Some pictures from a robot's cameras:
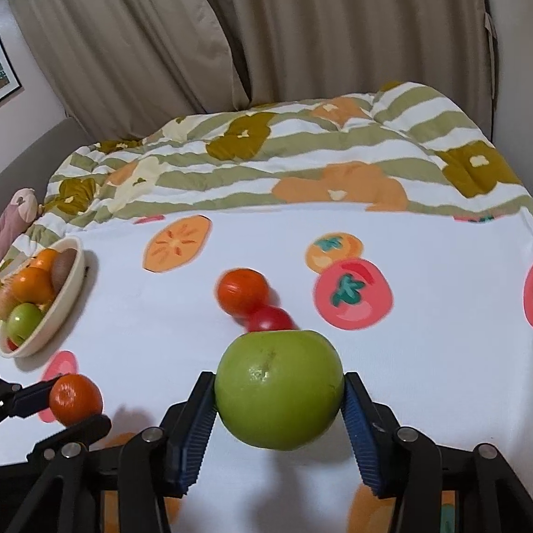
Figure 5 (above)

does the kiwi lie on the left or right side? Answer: Left
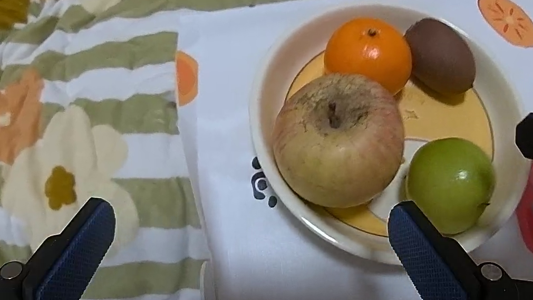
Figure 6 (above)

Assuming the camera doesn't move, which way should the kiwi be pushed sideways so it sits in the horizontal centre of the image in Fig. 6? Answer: Left
